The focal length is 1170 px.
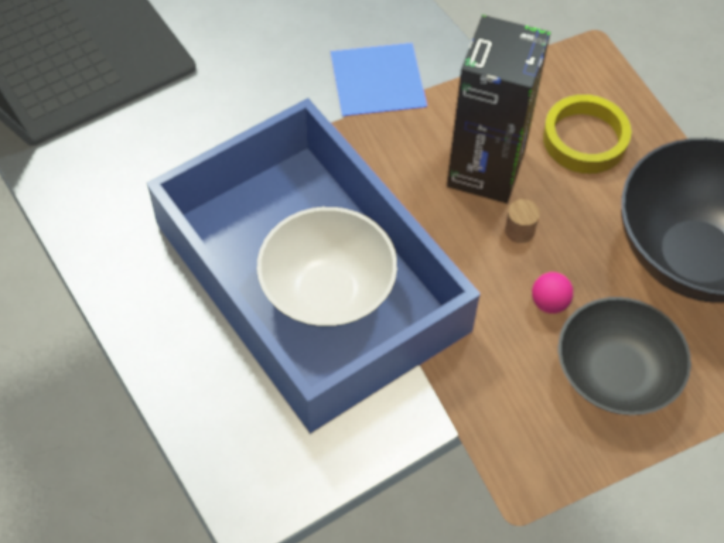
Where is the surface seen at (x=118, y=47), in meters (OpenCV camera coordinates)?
(-0.288, -0.265, 1.378)

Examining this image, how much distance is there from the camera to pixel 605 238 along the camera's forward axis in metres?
1.26

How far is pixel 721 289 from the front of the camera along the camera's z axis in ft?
3.99

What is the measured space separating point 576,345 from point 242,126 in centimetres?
45.4

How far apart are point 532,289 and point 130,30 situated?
0.58 meters

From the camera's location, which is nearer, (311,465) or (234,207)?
(311,465)

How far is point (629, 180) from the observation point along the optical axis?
1.21m

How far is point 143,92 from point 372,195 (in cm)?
32.1

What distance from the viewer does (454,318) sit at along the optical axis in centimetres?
113.9

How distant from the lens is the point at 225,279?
3.728 ft

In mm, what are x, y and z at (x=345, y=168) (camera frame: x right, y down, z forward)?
(-17, -109, 1243)

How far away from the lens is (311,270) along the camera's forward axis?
1223 mm

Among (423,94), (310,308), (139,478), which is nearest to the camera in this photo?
(310,308)

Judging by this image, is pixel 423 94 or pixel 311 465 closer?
pixel 311 465

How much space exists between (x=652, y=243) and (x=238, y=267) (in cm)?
44.1

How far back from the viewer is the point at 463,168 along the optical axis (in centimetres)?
125.2

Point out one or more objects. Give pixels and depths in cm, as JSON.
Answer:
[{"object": "cylinder", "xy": [522, 221], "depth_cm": 122.5}, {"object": "ball", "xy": [552, 293], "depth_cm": 117.4}, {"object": "bowl", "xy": [624, 355], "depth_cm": 117.8}]

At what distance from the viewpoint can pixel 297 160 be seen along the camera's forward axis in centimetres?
130.4
